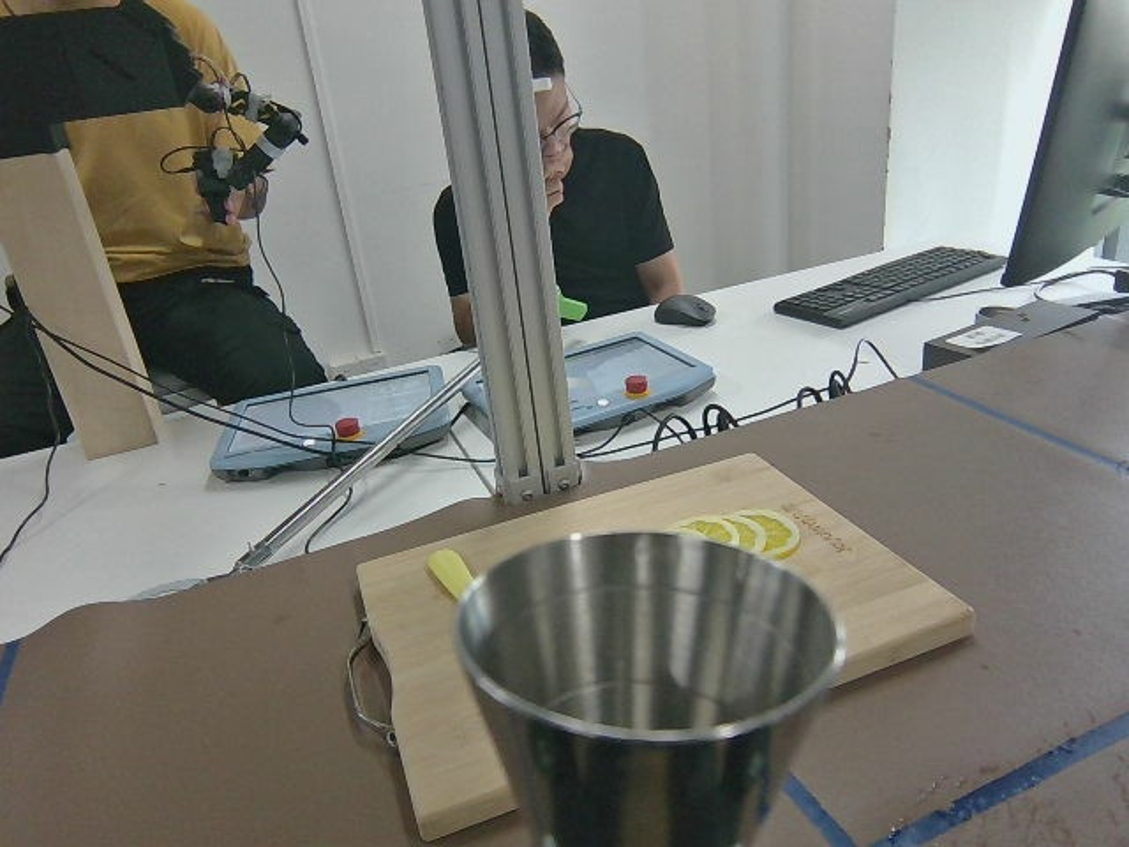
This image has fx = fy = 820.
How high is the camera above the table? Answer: It's 13.3 inches up.
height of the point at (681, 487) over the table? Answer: It's 0.6 inches up.
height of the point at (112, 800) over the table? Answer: It's 0.0 inches up.
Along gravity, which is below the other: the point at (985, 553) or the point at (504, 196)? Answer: The point at (985, 553) is lower.
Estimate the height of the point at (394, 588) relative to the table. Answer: It's 0.7 inches up.
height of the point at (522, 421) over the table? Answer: Its height is 2.9 inches.
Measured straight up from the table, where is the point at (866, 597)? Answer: Its height is 0.7 inches.
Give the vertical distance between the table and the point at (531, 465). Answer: It's 1.4 inches up.
